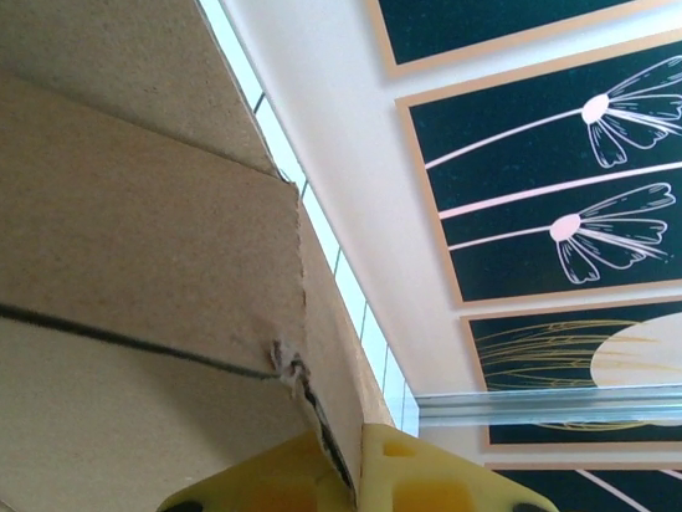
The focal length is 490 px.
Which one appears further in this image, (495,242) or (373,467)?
(495,242)

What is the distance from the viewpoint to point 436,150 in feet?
1.663

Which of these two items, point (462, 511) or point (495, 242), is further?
point (495, 242)

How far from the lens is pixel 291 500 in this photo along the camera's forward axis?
2.80 inches

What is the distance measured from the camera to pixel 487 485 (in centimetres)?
6.8

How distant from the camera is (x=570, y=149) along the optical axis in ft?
1.593

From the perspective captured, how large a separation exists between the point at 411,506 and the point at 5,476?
16.0 cm

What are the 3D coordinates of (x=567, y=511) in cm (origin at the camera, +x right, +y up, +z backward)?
(33.7, -38.0, -71.3)

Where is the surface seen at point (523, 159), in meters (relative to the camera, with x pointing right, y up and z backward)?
(0.186, 0.098, -0.501)

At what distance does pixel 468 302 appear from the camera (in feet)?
2.212

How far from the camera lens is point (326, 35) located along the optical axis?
43.5cm

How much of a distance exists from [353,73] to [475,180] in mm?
174

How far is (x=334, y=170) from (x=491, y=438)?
55.9 centimetres

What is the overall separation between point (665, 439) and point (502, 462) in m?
0.246

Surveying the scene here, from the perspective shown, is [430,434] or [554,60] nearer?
[554,60]

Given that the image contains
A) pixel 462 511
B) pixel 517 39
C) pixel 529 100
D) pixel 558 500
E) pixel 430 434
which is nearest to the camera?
pixel 462 511

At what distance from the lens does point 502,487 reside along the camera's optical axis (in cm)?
6.7

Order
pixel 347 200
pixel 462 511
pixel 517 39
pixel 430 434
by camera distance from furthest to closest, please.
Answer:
pixel 430 434, pixel 347 200, pixel 517 39, pixel 462 511

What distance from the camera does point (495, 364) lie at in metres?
0.777

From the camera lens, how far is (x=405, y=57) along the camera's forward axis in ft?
1.449

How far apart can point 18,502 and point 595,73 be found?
1.612 ft

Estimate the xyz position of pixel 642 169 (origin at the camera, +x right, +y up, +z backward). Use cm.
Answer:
(30.2, 8.6, -49.0)

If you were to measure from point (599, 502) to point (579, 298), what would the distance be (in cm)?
32.3
